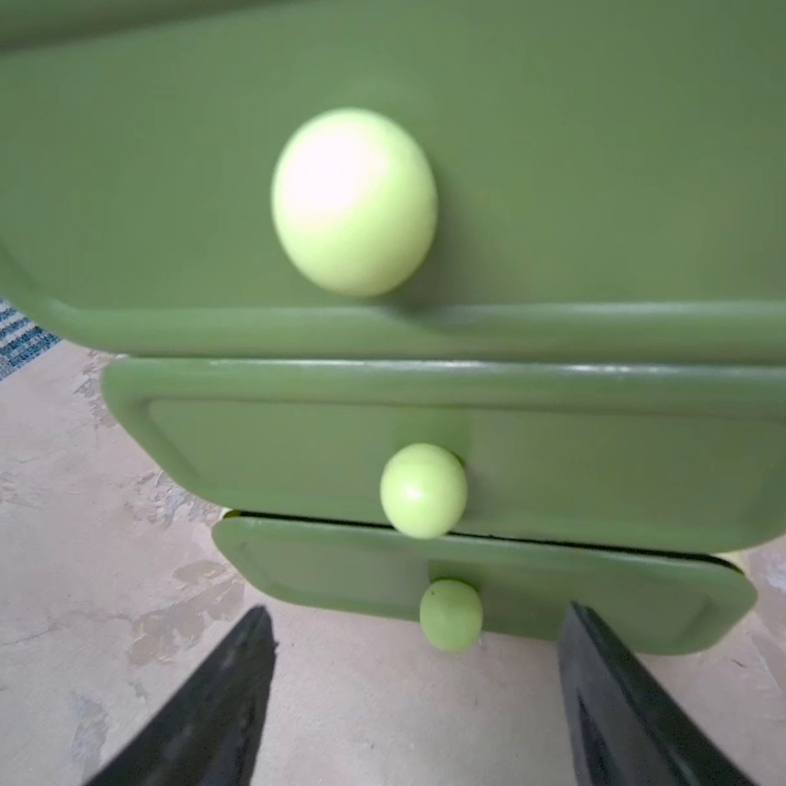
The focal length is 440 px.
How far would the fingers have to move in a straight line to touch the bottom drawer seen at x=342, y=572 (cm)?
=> 9.4
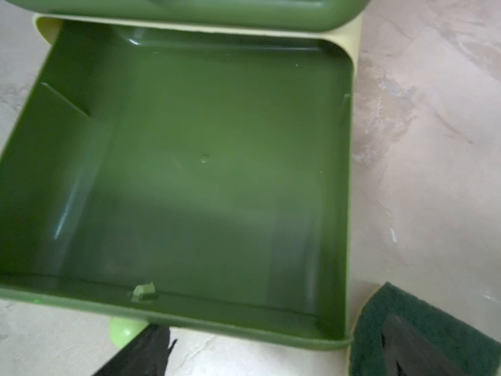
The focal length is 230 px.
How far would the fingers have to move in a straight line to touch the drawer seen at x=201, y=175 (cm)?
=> 10.9
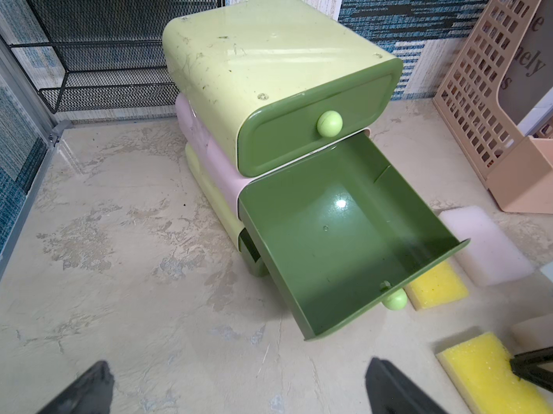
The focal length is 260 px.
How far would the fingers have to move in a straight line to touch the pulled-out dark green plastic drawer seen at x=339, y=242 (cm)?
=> 25.0
